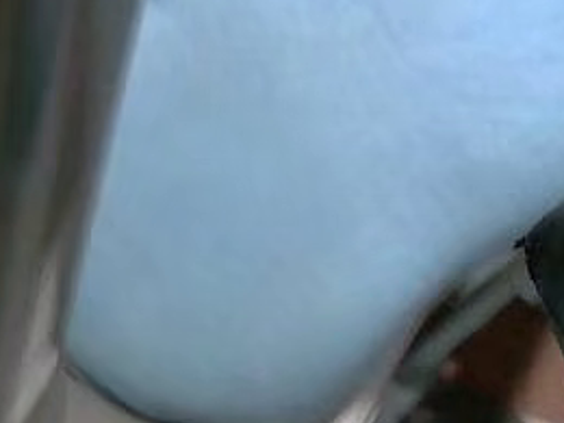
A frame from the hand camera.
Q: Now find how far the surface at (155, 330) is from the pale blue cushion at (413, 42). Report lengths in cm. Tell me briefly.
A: Straight line: 23.1 cm.
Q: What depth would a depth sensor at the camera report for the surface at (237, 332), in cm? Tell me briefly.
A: 52.6 cm from the camera.
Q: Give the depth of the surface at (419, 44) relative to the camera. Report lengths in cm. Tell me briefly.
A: Estimated at 47.8 cm.
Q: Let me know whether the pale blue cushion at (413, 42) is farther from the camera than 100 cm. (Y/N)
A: N
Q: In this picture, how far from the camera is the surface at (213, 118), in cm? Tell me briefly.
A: Close to 51.0 cm.
